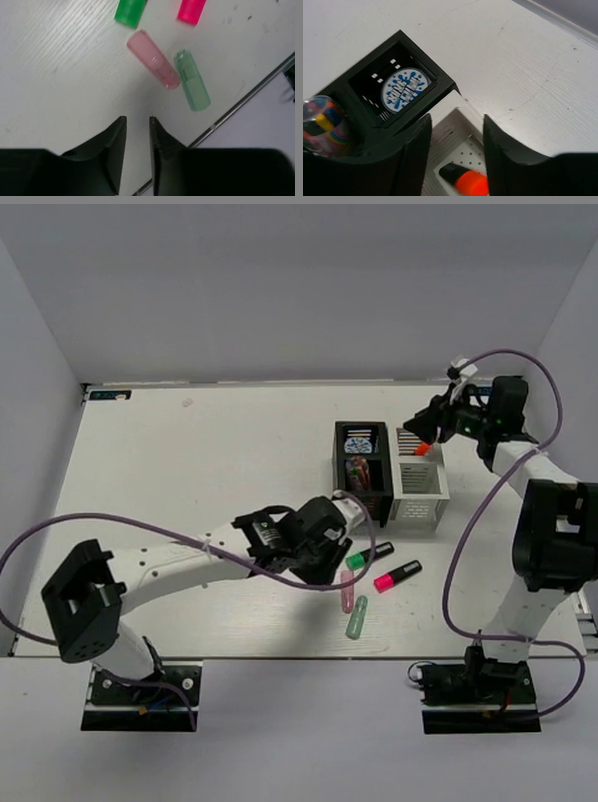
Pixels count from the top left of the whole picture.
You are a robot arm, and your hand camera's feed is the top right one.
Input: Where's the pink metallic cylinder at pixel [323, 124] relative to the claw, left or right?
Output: Should be left.
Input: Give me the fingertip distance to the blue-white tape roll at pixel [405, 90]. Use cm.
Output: I estimate 12.0 cm.
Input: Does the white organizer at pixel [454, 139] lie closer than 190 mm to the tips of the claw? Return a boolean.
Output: true
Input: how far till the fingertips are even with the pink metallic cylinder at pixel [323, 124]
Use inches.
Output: Around 0.6 in to go.
